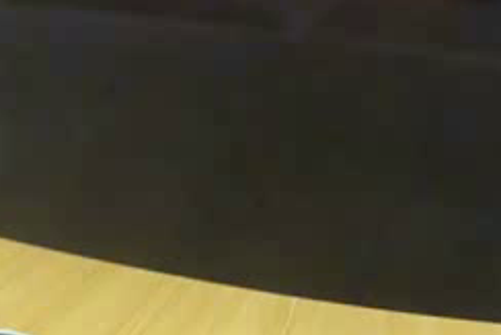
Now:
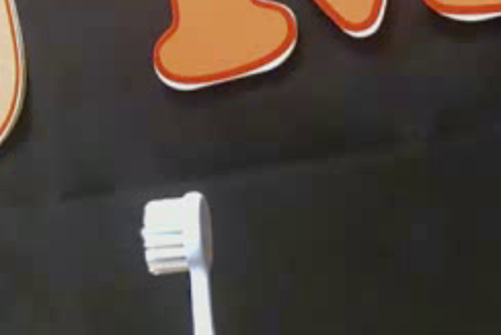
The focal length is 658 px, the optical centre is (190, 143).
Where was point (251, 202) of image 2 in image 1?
[158, 42]
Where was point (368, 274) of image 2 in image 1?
[228, 119]
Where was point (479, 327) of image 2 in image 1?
[298, 180]
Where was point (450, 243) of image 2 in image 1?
[294, 112]
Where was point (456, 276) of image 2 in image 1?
[292, 137]
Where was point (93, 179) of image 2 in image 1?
out of view
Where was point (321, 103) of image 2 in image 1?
out of view
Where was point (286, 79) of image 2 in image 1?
out of view
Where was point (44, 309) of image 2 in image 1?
out of view
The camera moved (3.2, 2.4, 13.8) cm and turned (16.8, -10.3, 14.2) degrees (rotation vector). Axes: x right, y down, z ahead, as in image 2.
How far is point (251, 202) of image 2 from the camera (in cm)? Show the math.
Match in image 1: (158, 42)
Lens distortion: too large to triangulate
Estimated depth ~ 48.4 cm
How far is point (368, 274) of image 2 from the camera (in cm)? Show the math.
Match in image 1: (228, 119)
Lens distortion: too large to triangulate
Estimated depth ~ 44.8 cm
